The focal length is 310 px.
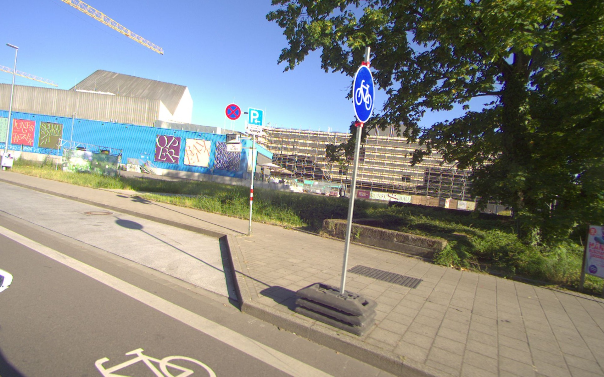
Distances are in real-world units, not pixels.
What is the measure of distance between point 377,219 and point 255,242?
17.7 ft

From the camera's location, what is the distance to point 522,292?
5.51m

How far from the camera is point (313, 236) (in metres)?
9.07

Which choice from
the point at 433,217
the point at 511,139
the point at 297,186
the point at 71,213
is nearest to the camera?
the point at 511,139

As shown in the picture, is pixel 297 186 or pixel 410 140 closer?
pixel 410 140

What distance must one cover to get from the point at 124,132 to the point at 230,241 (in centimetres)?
5582

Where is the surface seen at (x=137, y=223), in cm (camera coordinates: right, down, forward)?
(-485, 75, 905)

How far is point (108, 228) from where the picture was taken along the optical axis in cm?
808

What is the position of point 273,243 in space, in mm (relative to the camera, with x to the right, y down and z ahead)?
(-738, 1105, 7568)

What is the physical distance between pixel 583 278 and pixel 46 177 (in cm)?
2599

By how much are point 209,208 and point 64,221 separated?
191 inches

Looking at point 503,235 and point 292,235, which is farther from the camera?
point 503,235

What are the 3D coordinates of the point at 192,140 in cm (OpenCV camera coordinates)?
(-1878, -917, 5246)

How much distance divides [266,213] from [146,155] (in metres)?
49.5

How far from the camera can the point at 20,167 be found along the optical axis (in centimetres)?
2354

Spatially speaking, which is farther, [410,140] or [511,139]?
[410,140]

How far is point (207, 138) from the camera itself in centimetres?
5227

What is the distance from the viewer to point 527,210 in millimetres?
6932

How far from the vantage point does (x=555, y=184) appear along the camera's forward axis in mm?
6653

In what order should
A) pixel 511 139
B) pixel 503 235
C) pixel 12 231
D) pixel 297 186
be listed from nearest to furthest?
pixel 12 231, pixel 511 139, pixel 503 235, pixel 297 186

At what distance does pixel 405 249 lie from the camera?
25.0ft

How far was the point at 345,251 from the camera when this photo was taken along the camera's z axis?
743 centimetres

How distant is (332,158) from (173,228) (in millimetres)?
5171
